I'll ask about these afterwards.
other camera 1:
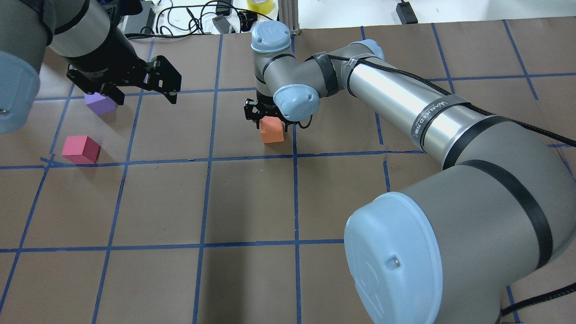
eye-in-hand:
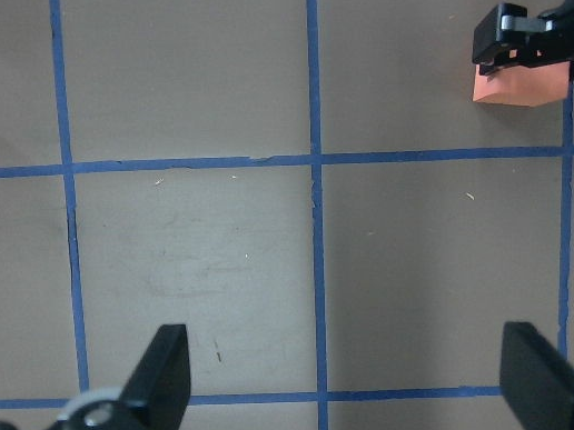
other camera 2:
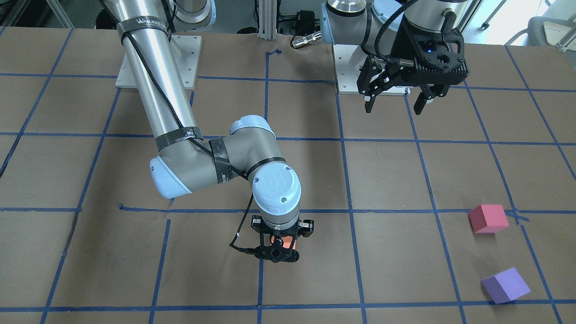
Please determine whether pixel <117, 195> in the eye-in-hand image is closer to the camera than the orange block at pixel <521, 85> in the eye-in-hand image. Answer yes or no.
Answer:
no
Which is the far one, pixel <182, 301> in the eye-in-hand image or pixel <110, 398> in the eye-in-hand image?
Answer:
pixel <182, 301> in the eye-in-hand image
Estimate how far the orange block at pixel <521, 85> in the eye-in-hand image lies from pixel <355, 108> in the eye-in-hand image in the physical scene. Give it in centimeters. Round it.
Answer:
15
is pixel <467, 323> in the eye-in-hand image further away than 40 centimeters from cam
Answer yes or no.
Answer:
yes
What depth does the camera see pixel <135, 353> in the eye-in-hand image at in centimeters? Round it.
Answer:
53
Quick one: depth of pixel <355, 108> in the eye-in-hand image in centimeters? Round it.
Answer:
49
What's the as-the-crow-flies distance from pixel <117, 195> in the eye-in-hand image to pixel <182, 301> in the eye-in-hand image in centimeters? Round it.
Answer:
12
